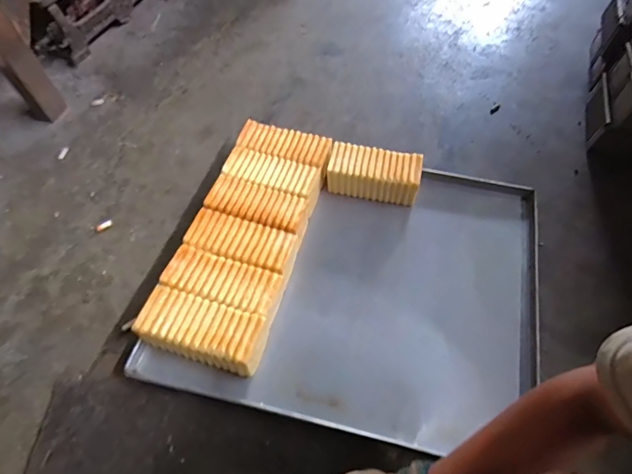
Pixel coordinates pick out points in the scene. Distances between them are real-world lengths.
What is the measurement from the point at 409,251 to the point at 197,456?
1.639ft

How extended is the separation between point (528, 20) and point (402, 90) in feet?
1.867

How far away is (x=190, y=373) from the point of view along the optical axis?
64.0 centimetres

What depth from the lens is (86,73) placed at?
1079 millimetres

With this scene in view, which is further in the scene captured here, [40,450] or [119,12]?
[119,12]

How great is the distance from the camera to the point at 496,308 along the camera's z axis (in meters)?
0.692

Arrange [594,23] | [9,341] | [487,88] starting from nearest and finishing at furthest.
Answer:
[9,341]
[487,88]
[594,23]

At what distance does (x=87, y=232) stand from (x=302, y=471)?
2.004ft

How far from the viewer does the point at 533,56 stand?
1110 mm

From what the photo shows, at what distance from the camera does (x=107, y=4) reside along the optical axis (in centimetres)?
111.0

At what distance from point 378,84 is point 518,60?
0.426 meters

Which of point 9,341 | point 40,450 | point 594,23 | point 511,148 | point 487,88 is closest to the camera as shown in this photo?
point 40,450

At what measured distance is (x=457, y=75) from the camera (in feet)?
3.567

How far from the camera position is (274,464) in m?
0.592

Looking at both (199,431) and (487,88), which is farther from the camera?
(487,88)

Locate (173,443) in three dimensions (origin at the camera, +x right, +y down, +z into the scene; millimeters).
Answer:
(-213, 312, 604)

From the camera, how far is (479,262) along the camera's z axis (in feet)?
2.416

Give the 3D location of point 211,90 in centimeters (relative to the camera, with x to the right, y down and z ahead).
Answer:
(-26.5, -37.5, 101.8)

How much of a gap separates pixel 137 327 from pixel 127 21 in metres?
0.991

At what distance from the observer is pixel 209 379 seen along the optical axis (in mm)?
638

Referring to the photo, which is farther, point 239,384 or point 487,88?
point 487,88

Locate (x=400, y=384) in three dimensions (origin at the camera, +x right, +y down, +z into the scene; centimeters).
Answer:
(14.8, 25.4, 66.3)

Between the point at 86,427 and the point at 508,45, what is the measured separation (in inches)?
54.20
